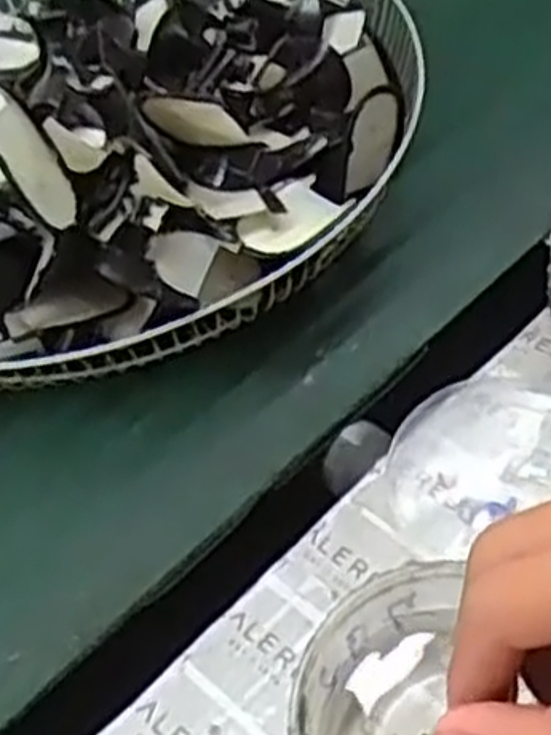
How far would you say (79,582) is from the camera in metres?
0.568

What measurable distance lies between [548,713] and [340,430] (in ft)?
1.173

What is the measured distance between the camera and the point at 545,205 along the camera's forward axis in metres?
0.720

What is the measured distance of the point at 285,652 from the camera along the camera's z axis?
0.502m

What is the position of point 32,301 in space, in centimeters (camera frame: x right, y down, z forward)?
(-12.3, -3.4, 59.1)

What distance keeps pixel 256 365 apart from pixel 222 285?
2.44 inches

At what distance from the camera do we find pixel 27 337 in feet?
1.945

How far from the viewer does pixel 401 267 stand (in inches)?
25.94

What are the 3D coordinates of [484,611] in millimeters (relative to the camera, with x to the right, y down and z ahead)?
(48, 56, 251)

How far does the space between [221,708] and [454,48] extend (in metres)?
0.548

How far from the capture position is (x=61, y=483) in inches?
23.98

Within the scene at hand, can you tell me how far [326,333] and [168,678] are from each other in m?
0.219

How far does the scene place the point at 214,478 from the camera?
0.594 meters

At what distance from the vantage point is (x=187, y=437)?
0.620 meters

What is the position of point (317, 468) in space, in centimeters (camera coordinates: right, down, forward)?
(2.4, 5.5, 60.5)

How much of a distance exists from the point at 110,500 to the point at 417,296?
0.688ft

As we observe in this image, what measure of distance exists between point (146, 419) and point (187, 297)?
9.1cm

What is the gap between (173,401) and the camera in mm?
639
